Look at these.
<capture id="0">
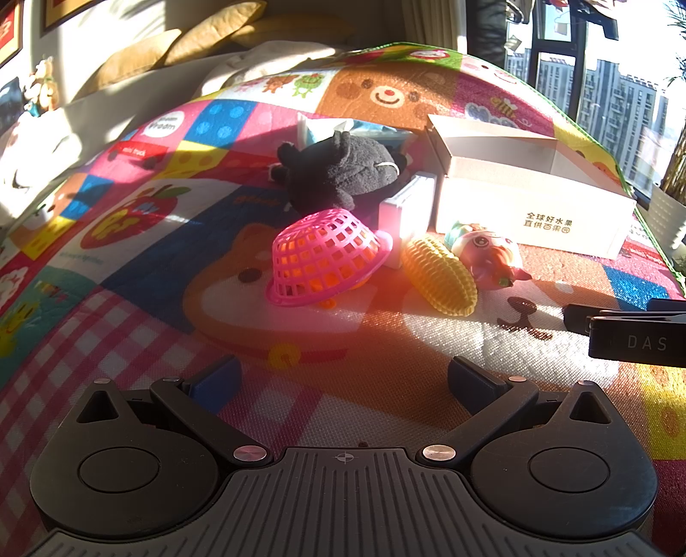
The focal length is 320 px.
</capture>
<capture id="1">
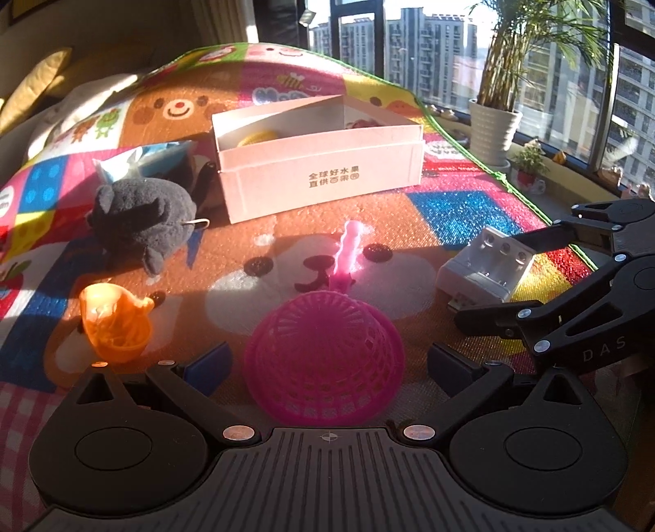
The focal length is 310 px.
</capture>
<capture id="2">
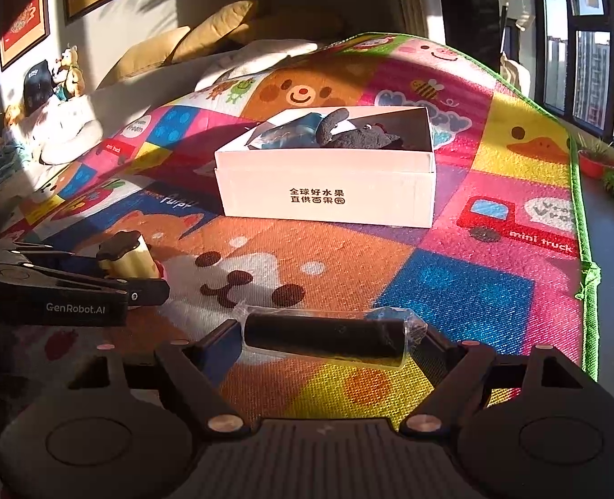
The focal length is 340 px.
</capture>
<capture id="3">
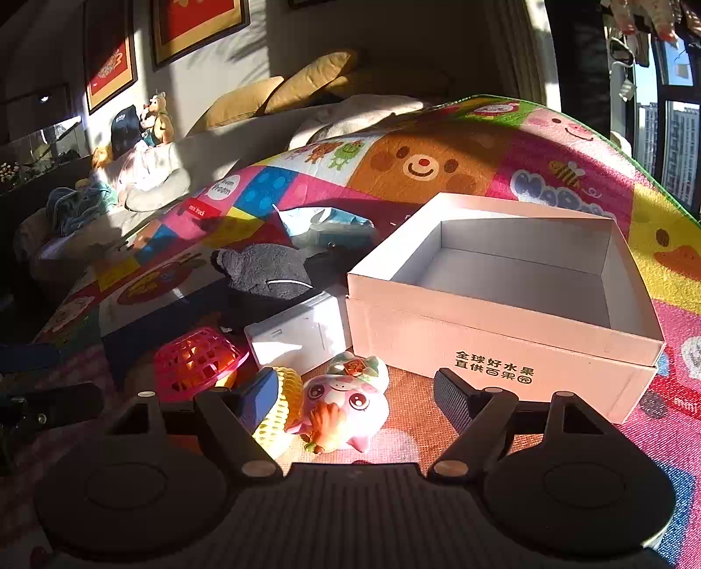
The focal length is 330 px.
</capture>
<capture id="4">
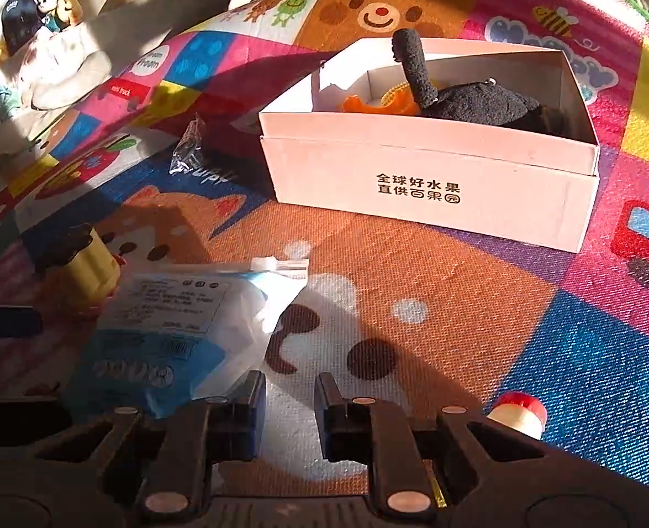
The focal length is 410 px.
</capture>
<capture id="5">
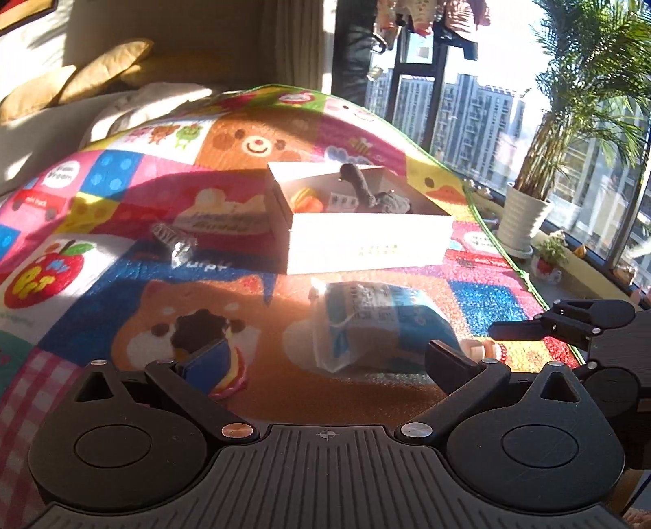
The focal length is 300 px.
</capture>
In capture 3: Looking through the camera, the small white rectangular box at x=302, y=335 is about 21.2 cm away.
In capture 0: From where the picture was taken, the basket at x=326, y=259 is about 16.2 cm away.
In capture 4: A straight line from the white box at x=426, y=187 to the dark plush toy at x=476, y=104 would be 5.7 cm long.
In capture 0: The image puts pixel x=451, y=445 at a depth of 6.4 cm.
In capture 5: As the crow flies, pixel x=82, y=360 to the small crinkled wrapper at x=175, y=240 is 16.5 cm.
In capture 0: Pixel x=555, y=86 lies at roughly 204.9 cm from the camera.
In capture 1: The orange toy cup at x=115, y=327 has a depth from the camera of 15.1 cm.
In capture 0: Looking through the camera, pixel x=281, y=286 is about 17.6 cm away.
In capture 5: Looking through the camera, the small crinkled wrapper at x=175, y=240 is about 29.9 cm away.
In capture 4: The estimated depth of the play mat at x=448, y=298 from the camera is 19.7 cm.
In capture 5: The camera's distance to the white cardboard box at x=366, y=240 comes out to 31.6 cm.
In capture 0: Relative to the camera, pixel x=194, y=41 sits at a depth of 79.1 cm.
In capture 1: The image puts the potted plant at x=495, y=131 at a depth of 140.7 cm.
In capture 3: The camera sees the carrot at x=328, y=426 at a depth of 15.1 cm.
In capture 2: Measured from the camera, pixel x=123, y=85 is 120.8 cm away.
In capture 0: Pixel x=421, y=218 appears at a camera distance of 23.4 cm.
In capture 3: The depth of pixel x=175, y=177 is 124.9 cm.
